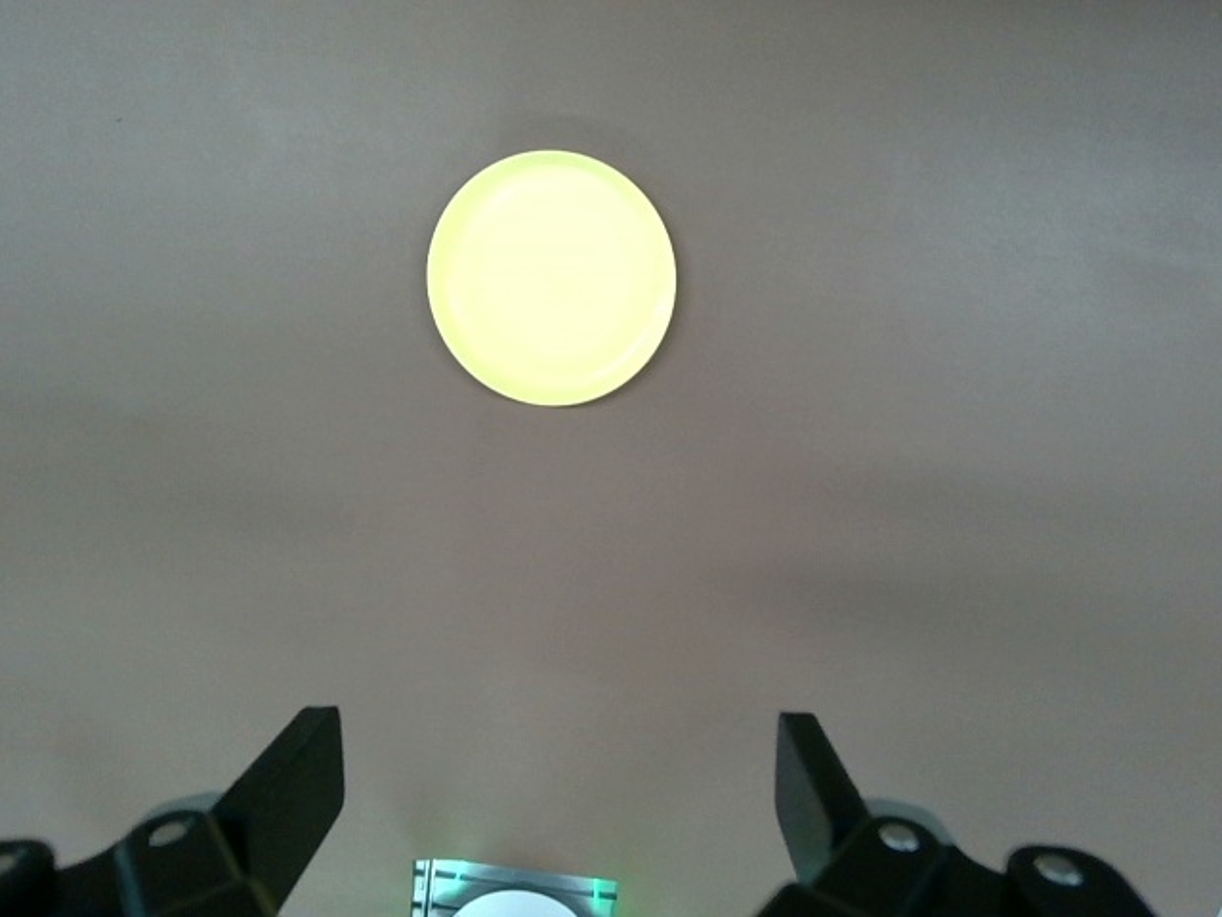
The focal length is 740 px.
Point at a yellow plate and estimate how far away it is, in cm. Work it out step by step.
Position in the image: (548, 253)
Opposite edges: (551, 151), (551, 404)
Size in pixels = 404 - 151 = 253 px
Real size ≈ 18.5 cm
Distance from the camera = focal length * real size / size in pixels = 740 * 18.5 / 253 = 54.1 cm
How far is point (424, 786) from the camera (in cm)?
67.8
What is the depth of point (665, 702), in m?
0.651
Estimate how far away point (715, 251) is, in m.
0.558
